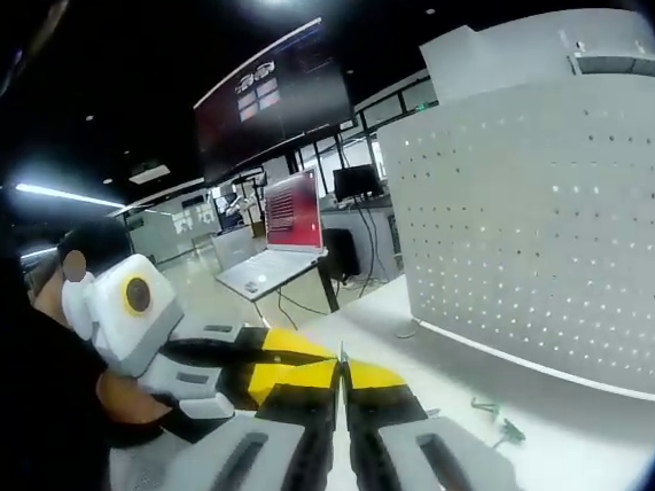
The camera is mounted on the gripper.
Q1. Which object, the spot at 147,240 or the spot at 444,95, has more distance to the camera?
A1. spot at 147,240

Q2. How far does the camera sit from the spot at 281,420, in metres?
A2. 0.06

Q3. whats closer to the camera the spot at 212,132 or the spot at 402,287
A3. spot at 402,287

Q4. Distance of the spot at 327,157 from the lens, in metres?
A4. 5.02

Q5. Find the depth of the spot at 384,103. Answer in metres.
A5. 3.81

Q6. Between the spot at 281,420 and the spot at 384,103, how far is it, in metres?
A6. 4.71

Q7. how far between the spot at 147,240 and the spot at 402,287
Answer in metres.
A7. 5.93

